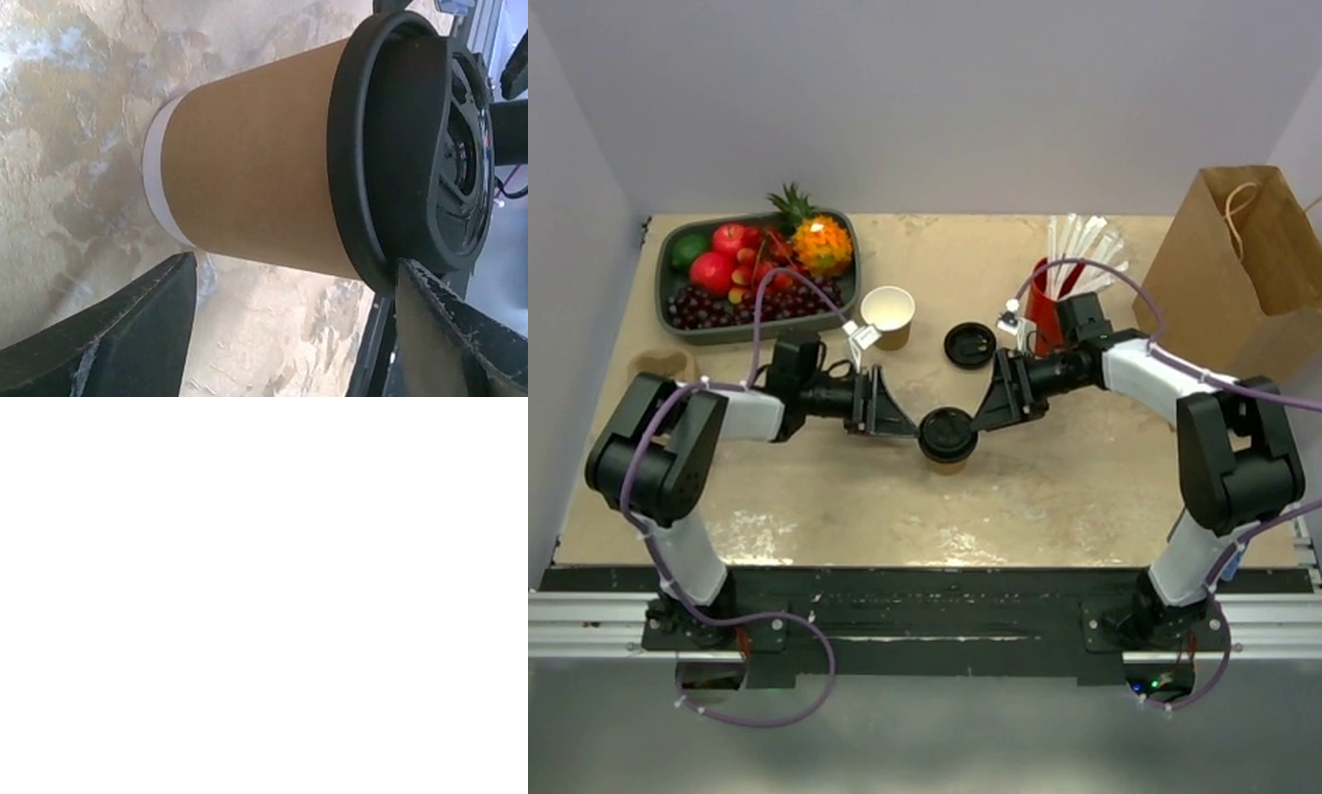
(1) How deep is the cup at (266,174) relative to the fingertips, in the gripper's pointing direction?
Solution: 27 mm
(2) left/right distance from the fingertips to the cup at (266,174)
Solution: 8 mm left
